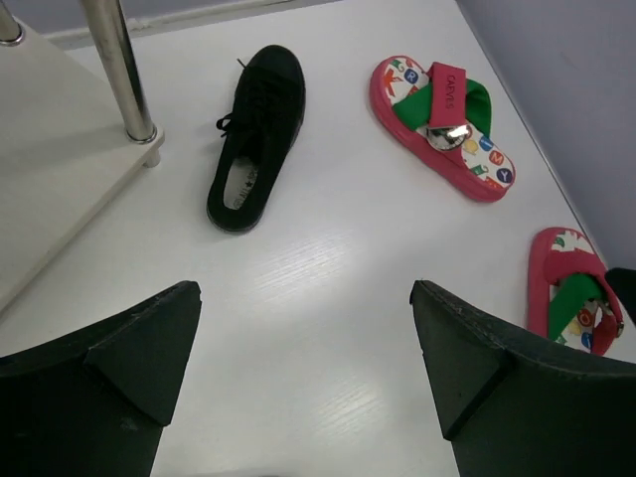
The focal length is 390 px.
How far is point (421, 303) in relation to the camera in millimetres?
137

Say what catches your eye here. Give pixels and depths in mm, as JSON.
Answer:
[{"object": "shelf leg", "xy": [119, 70], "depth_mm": 303}]

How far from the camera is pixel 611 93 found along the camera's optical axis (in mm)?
550

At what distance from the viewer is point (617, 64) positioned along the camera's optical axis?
0.531 meters

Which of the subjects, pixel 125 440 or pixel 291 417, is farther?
pixel 291 417

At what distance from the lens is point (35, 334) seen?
0.386m

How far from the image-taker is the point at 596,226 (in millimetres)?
636

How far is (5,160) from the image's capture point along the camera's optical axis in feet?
1.173

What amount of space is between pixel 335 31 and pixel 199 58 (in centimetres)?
20.7

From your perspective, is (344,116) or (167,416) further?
(344,116)

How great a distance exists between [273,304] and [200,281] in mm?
88

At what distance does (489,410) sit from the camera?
3.28 inches

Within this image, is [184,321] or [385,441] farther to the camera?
[385,441]

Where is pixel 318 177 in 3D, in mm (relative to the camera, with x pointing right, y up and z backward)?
(-3, 87, -510)

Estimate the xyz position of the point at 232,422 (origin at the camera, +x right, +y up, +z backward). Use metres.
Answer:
(-0.095, -0.191, -0.414)

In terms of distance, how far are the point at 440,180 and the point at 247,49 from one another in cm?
32.5

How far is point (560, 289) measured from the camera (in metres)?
0.501

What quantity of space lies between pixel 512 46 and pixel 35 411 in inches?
30.70
